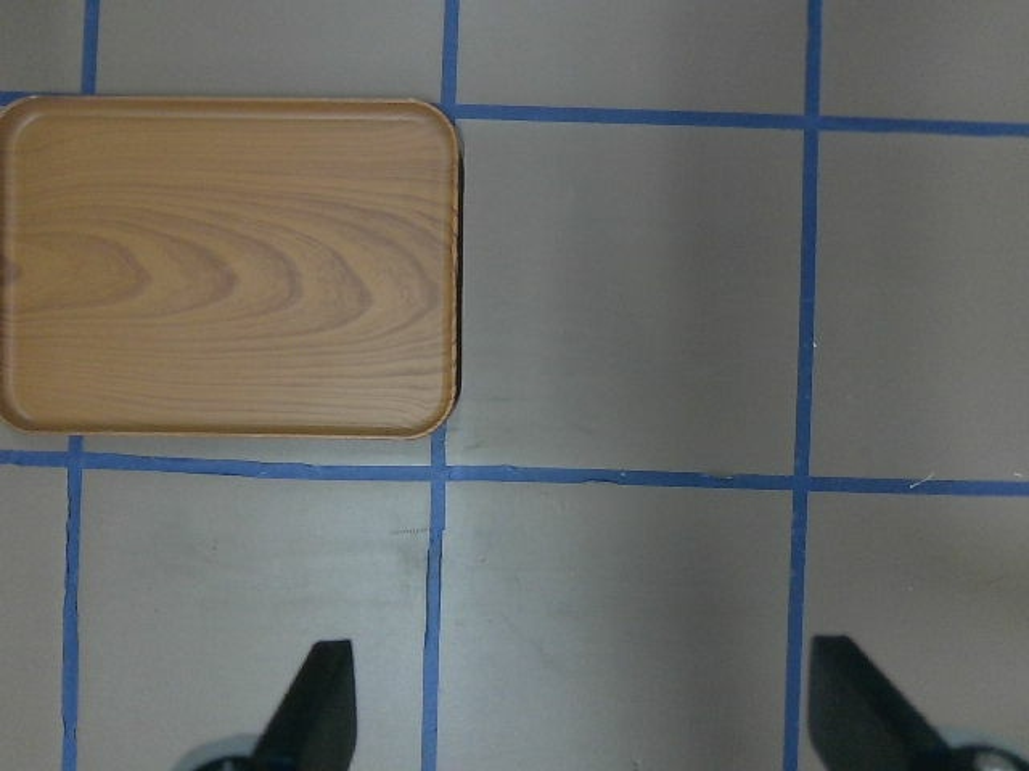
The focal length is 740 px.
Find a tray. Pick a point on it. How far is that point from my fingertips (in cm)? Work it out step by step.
Where the fingertips would meet: at (576, 654), depth: about 16.0 cm
Tray: at (227, 265), depth: about 49.7 cm
Ahead = object depth - fingertip depth = 49.7 - 16.0 = 33.7 cm
Right of the fingertips: about -20.8 cm
Down from the fingertips: about -13.8 cm
Straight-line distance = sqrt(ahead^2 + right^2 + down^2) = sqrt(33.7^2 + (-20.8)^2 + (-13.8)^2) = 41.9 cm
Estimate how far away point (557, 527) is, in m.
0.50
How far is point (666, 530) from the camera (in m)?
0.50
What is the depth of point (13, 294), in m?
0.50
